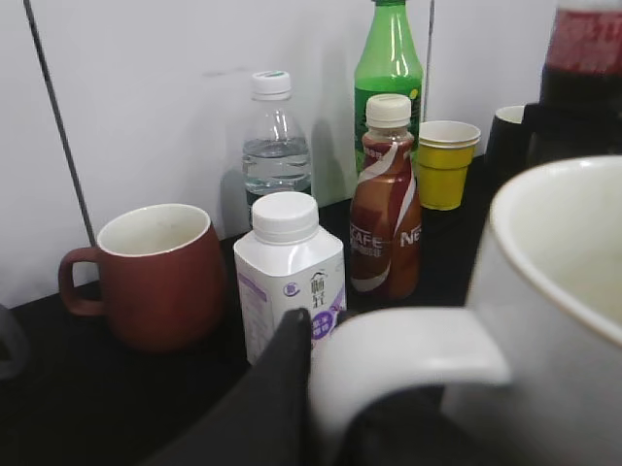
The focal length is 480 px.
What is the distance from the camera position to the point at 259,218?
0.267 metres

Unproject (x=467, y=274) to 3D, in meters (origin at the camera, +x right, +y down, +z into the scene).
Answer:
(0.131, 0.048, 0.400)

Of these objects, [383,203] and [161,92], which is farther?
[161,92]

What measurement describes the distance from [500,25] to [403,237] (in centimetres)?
36.7

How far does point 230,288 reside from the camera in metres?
0.393

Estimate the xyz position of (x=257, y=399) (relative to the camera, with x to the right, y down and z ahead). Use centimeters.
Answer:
(-0.8, 2.7, 7.2)

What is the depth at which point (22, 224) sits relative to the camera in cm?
37.3

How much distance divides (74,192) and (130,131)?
2.60 inches

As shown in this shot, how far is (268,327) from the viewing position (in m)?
0.277

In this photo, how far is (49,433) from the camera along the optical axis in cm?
27.5

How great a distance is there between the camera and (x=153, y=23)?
0.374 meters

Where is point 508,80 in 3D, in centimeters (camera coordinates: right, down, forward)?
(25.4, -17.6, 62.0)

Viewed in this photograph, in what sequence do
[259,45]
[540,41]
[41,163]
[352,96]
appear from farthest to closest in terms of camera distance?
[540,41], [352,96], [259,45], [41,163]

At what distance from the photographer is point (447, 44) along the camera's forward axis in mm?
540

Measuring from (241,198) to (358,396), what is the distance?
0.407 meters

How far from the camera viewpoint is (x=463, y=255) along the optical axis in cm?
42.6

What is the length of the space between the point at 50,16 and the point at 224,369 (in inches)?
10.74

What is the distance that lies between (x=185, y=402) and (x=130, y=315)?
0.068 m

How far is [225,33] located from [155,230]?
177mm

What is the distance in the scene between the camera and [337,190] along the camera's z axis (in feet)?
1.756

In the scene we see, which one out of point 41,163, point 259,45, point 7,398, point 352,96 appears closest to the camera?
point 7,398

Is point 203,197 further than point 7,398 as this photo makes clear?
Yes

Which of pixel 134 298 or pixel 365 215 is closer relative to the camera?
pixel 134 298
